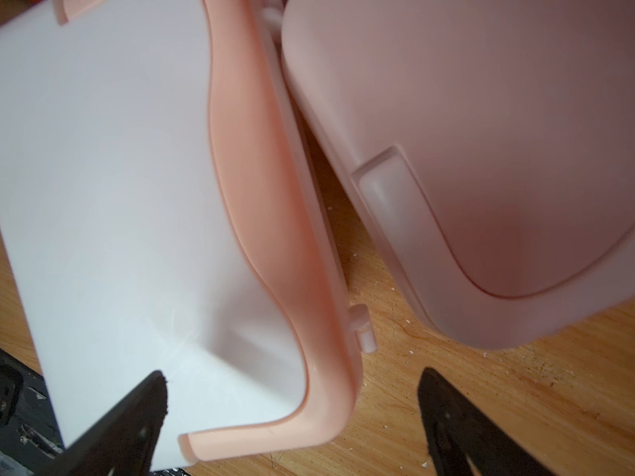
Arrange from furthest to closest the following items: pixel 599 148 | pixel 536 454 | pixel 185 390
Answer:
pixel 536 454 → pixel 185 390 → pixel 599 148

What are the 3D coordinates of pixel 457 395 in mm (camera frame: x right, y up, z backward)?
(41, -44, -84)

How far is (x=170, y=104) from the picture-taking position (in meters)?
0.10

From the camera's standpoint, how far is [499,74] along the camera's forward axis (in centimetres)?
9.2

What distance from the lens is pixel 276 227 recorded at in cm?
10.2

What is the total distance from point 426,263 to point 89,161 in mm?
143

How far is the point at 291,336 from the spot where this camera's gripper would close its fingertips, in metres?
0.02

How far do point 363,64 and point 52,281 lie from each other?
0.16m

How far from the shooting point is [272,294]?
10.4cm

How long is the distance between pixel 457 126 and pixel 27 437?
53.9 centimetres

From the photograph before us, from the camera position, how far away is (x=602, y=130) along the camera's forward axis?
0.298ft

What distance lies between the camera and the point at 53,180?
4.35 inches

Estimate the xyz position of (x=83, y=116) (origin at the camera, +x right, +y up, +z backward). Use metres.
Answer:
(-0.101, 0.049, -0.105)

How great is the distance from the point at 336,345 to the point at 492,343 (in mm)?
56

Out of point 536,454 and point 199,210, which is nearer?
point 199,210

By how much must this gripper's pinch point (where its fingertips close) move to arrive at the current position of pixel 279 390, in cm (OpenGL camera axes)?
(-0.8, -0.9, -1.4)

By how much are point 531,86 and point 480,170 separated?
0.03 metres

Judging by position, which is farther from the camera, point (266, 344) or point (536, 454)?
point (536, 454)

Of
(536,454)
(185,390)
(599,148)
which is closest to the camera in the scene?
(599,148)

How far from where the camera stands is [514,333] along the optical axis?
4.03 inches

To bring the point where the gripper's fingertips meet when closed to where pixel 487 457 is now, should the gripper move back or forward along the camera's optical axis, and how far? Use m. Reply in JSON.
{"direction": "back", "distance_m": 0.028}

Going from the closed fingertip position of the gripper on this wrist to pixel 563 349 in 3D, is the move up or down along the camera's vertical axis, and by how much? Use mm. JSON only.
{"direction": "down", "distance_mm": 39}

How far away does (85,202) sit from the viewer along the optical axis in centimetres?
10.9

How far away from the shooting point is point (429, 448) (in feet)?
0.31

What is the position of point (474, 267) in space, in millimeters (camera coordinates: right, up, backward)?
(55, -10, -100)

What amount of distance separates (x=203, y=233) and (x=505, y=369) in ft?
0.92
